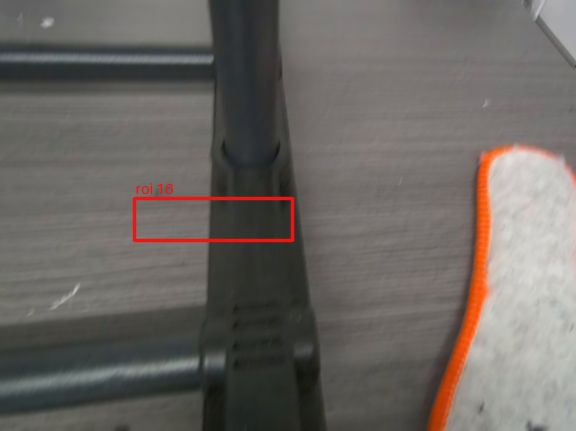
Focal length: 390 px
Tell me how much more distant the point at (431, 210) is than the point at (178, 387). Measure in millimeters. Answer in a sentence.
The camera's distance to the point at (431, 210) is greater than its distance to the point at (178, 387) by 73 mm.
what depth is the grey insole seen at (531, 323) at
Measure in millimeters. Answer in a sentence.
The estimated depth of the grey insole seen at (531, 323) from the camera is 154 mm.
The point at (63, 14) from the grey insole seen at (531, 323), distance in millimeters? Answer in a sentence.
The distance from the point at (63, 14) to the grey insole seen at (531, 323) is 344 mm.
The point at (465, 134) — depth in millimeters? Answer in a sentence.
From where the picture was taken, the point at (465, 134) is about 236 mm away.
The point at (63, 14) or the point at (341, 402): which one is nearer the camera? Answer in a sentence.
For the point at (63, 14) versus the point at (341, 402), closer to the camera is the point at (341, 402).
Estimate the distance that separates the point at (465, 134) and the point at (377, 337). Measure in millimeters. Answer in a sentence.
A straight line from the point at (465, 134) to the point at (377, 337) would be 144 mm long.
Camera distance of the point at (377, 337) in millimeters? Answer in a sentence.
The point at (377, 337) has a depth from the camera of 158 mm.
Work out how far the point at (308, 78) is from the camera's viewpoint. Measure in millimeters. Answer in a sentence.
The camera sees the point at (308, 78) at a depth of 264 mm.
